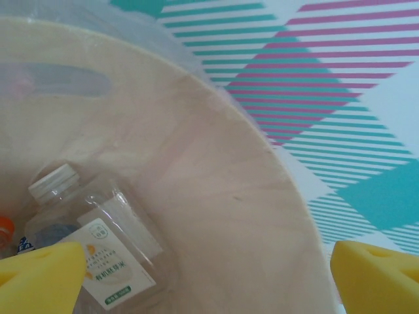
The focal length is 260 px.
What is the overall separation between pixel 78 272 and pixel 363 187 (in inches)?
11.39

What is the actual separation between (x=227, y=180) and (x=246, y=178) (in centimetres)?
1.9

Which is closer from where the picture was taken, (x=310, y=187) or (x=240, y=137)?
(x=240, y=137)

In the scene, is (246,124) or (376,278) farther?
(246,124)

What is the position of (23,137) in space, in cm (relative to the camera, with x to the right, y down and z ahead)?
(-13.5, -1.5, 18.8)

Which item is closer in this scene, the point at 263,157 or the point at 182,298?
the point at 263,157

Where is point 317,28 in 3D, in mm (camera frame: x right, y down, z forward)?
(85, -99, 193)

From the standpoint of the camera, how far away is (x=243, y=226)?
213 millimetres

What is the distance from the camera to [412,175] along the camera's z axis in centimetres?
25.0

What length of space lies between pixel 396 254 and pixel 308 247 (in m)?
0.101

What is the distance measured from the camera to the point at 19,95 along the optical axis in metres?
0.156

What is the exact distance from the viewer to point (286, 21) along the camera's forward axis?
0.647ft

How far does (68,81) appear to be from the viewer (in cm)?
16.4

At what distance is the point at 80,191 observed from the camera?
0.255m

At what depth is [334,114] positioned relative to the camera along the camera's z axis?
9.24 inches

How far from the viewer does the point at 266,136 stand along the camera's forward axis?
0.913ft

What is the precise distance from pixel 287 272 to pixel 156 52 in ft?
0.562

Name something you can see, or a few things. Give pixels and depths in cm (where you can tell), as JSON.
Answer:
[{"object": "bin", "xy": [216, 196], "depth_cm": 22.8}, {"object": "orange cap", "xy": [3, 228]}, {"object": "white-labelled bottle", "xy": [98, 262], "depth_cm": 23.9}]
